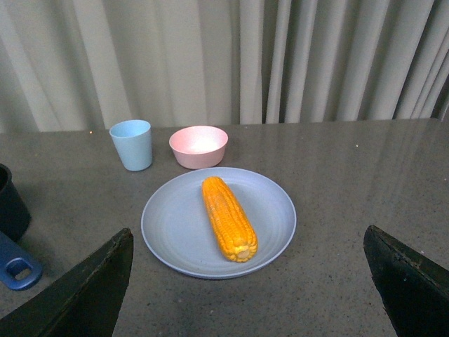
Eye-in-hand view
1. how far sideways is the plate seen at (177, 231) from the tool tip
Use cm. Reply in plain English.
Roughly 8 cm to the left.
2. Report the distance the corn seen at (234, 232) lies ahead of the fingertips along the gripper's heading. Use cm. Reply in plain English.
About 19 cm, forward only.
3. How far ahead of the fingertips, along the gripper's axis, is the plate seen at (177, 231) (cm)? Reply in plain English.
Something like 23 cm.
